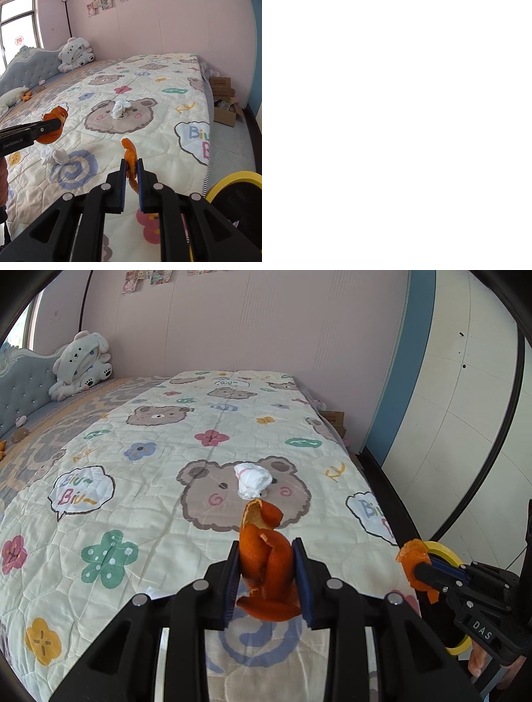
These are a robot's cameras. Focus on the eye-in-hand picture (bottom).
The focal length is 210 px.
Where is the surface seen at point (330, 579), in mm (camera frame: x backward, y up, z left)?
(-81, -37, -28)

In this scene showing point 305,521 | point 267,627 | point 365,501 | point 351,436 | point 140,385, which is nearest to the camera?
point 267,627

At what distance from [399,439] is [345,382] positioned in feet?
2.015

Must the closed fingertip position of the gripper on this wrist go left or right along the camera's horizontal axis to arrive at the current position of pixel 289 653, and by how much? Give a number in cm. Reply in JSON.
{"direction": "right", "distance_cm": 2.4}

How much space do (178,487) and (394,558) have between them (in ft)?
1.235

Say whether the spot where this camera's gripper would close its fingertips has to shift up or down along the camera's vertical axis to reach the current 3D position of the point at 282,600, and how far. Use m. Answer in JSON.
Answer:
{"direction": "down", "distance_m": 0.022}

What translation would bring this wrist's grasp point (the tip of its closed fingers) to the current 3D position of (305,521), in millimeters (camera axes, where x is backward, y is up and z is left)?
(-175, -4, -60)

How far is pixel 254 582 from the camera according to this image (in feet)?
0.341

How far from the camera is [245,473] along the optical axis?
322mm

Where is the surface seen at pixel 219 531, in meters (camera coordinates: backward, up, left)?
(-0.269, -0.048, 0.063)

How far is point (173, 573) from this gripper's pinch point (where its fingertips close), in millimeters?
147

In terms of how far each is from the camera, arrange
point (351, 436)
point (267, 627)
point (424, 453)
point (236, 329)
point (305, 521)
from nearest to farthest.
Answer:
point (267, 627) < point (305, 521) < point (424, 453) < point (236, 329) < point (351, 436)

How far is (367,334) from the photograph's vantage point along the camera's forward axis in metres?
1.047

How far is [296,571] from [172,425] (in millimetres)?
553

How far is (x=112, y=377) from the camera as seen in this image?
1.299 m

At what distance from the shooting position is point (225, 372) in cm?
130.8

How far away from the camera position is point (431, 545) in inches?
13.44

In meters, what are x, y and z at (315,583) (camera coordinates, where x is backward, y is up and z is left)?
(-0.081, -0.038, -0.022)

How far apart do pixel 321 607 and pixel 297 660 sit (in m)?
0.142

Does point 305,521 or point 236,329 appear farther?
point 236,329

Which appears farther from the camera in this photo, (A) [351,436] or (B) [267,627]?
(A) [351,436]

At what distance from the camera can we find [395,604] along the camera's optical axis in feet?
0.198

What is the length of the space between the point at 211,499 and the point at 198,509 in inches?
1.15

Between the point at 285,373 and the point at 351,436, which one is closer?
the point at 285,373

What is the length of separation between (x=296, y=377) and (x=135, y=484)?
4.805ft

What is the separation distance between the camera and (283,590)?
0.327 feet

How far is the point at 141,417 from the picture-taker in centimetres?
54.7
